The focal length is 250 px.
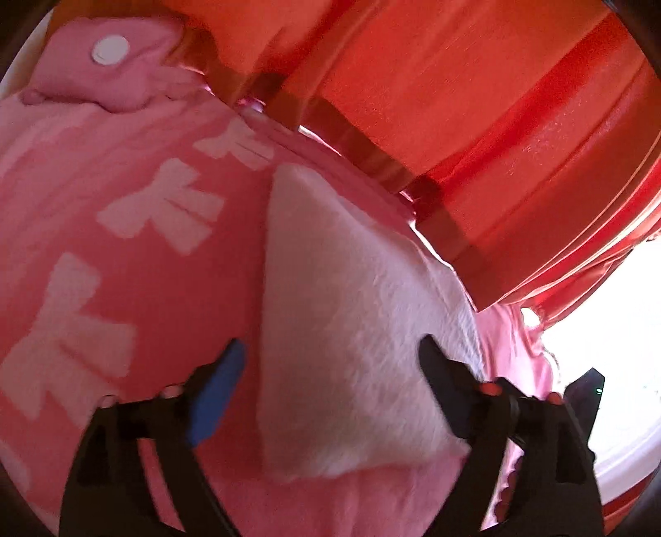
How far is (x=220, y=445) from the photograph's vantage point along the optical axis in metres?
0.104

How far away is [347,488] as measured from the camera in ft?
0.414

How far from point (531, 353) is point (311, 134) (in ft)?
2.814

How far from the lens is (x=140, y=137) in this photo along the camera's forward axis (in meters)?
0.167

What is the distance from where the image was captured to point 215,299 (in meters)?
0.151

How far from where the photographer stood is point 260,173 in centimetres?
24.7

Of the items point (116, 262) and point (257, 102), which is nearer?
point (116, 262)

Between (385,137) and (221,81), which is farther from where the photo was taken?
(385,137)

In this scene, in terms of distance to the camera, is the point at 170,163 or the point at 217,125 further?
the point at 217,125

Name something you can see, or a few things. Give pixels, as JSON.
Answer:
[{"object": "small white knitted garment", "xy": [351, 322]}, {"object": "white snap button", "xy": [112, 50]}]

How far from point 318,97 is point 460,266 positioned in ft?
1.379

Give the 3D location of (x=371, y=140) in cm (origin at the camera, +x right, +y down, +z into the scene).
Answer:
(6.6, -21.5, 37.4)

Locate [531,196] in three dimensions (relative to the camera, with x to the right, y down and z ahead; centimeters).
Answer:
(37.7, -14.2, 35.3)

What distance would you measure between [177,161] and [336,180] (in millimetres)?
220

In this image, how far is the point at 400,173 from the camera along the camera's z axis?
1.365 feet

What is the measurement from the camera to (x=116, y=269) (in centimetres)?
11.3

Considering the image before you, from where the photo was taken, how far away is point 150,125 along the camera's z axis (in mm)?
180

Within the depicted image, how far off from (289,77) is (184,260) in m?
0.300
